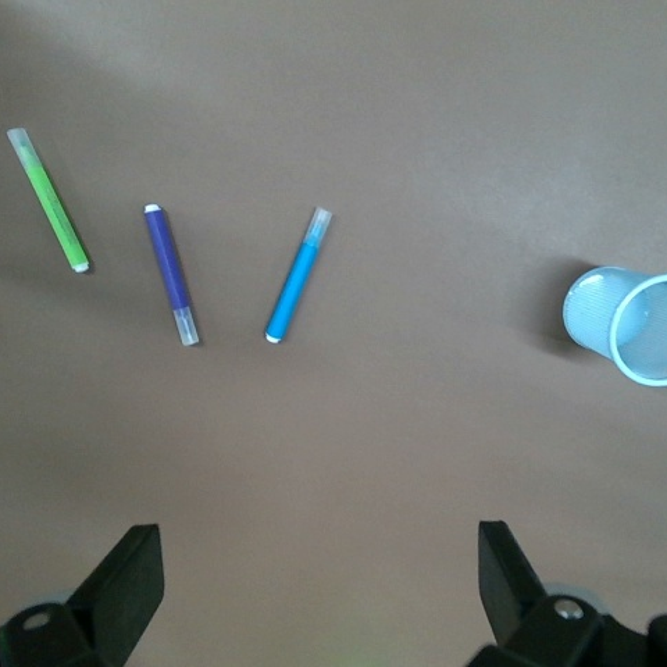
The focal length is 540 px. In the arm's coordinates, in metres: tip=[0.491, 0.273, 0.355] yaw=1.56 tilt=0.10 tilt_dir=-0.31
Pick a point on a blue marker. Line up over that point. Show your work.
Blue marker: at (305, 260)
Going straight down, the gripper lands at: (351, 320)
Error right in the image: about -0.041 m
Error up in the image: about 0.059 m
Image right, in the arm's axes = (cos(yaw), sin(yaw)) = (cos(1.56), sin(1.56)) = (0.011, 1.000)
Image up, in the arm's axes = (-sin(yaw), cos(yaw)) = (-1.000, 0.011)
Move = error right * image right + error up * image up = -0.041 * (0.011, 1.000) + 0.059 * (-1.000, 0.011) = (-0.059, -0.040) m
Target = tip + move = (0.491, 0.273) + (-0.059, -0.040) = (0.432, 0.233) m
Distance to move = sqrt((-0.059)^2 + (-0.040)^2) = 0.071 m
Lined up before moving (within 0.02 m)? 0.071 >= 0.02, so no
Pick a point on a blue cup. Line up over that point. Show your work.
Blue cup: at (656, 325)
Going straight down, the gripper lands at: (351, 320)
Error right in the image: about 0.278 m
Error up in the image: about -0.004 m
Image right, in the arm's axes = (cos(yaw), sin(yaw)) = (cos(1.56), sin(1.56)) = (0.011, 1.000)
Image up, in the arm's axes = (-sin(yaw), cos(yaw)) = (-1.000, 0.011)
Move = error right * image right + error up * image up = 0.278 * (0.011, 1.000) + (-0.004) * (-1.000, 0.011) = (0.007, 0.278) m
Target = tip + move = (0.491, 0.273) + (0.007, 0.278) = (0.498, 0.551) m
Distance to move = sqrt(0.007^2 + 0.278^2) = 0.278 m
Lined up before moving (within 0.02 m)? 0.278 >= 0.02, so no
